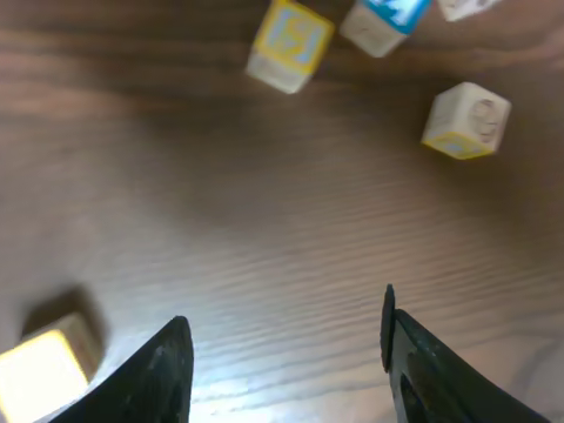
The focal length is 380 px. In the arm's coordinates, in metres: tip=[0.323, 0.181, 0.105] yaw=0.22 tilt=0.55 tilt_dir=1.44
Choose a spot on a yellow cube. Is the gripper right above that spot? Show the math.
Yellow cube: at (37, 375)
Where the gripper would land: (239, 292)
Gap right in the picture ≈ -0.085 m
Gap up in the picture ≈ -0.028 m
Picture right, in the arm's axes = (cos(yaw), sin(yaw)) = (cos(0.22), sin(0.22)) = (0.976, 0.218)
Picture up, in the arm's axes = (-sin(yaw), cos(yaw)) = (-0.218, 0.976)
Move = gap right * picture right + gap up * picture up = -0.085 * (0.976, 0.218) + (-0.028) * (-0.218, 0.976) = (-0.077, -0.046) m
Goal = tip + move = (0.323, 0.181) + (-0.077, -0.046) = (0.246, 0.135) m
Length of the move = sqrt((-0.077)^2 + (-0.046)^2) = 0.090 m
Lined up (within 0.02 m)? 0.090 >= 0.02, so no
